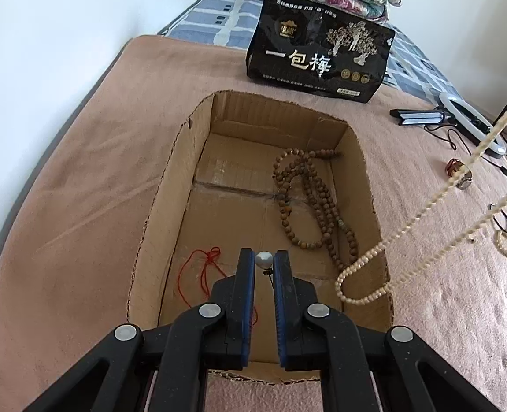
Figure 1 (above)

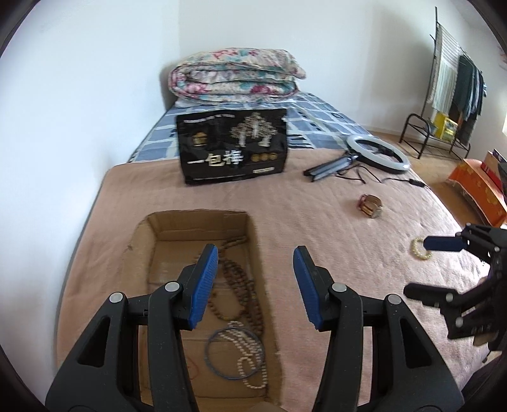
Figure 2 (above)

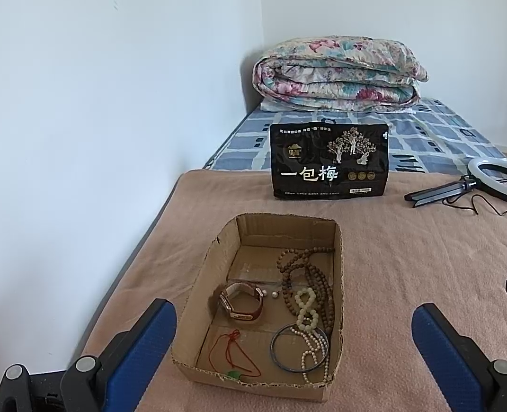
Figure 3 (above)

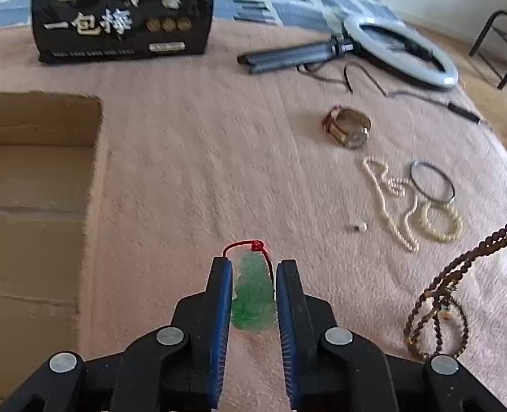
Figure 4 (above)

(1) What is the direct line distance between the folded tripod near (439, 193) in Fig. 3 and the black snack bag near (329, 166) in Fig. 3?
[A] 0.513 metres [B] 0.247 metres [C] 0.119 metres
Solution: [B] 0.247 metres
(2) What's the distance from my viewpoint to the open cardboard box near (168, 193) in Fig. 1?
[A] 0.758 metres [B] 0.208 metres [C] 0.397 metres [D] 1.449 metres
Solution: [B] 0.208 metres
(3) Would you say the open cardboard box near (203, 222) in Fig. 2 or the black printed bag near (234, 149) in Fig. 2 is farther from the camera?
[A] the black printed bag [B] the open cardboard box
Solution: [A] the black printed bag
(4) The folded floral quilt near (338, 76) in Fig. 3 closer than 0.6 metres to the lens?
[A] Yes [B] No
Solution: [B] No
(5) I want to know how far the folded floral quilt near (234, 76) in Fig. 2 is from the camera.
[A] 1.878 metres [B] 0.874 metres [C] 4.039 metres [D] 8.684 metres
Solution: [B] 0.874 metres
